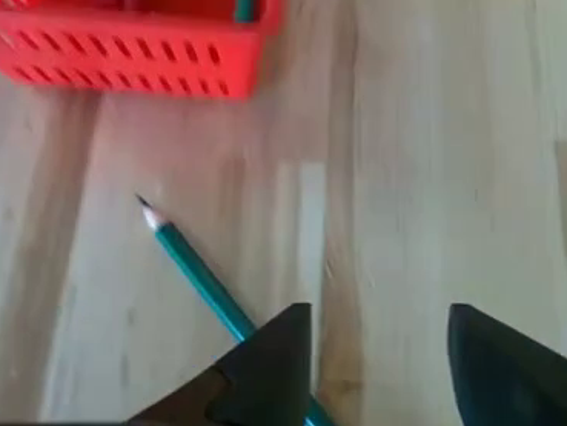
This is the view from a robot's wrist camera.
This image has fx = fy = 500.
Tell me which of the spot at (x=217, y=383) and the spot at (x=263, y=322) is more distant from the lens.
A: the spot at (x=217, y=383)
B: the spot at (x=263, y=322)
=> B
Between the spot at (x=139, y=229) and the spot at (x=217, y=383), what's the distance?
A: 0.060 meters
B: 0.123 meters
C: 0.014 meters
D: 0.029 meters
=> B
How far would I have to move to get from the spot at (x=292, y=249) to the spot at (x=483, y=296) in a straight line?
A: 0.145 meters
B: 0.018 meters
C: 0.036 meters
D: 0.072 meters
=> D
Work out how far the spot at (x=185, y=362) is from the spot at (x=263, y=322).
A: 0.016 meters
B: 0.029 meters
C: 0.052 meters
D: 0.009 meters
=> B
Find out if the spot at (x=483, y=296) is farther than 0.07 meters from the camera
A: No
B: Yes
=> B
